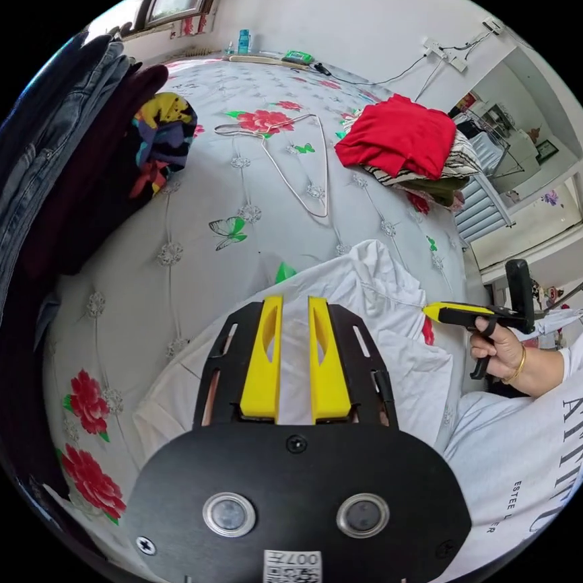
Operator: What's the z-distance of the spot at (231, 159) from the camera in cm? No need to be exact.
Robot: It's about 30 cm away.
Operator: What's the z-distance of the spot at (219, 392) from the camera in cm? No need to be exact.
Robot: The depth is 6 cm.
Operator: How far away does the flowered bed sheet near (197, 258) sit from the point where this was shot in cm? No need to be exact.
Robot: Roughly 23 cm from the viewpoint.
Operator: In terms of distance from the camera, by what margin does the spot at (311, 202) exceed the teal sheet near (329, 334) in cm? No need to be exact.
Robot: There isn't a teal sheet in this view.
